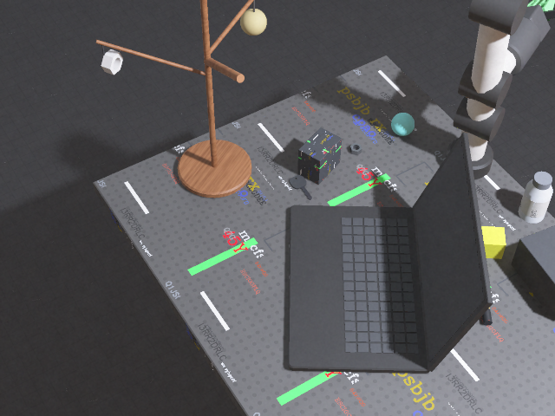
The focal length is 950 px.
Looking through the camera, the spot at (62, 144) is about 2.89 metres away.
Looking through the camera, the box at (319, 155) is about 1.63 metres away.
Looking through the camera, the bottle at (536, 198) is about 1.57 metres away.
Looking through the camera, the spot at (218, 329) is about 1.48 metres away.
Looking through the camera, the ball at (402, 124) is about 1.72 metres away.
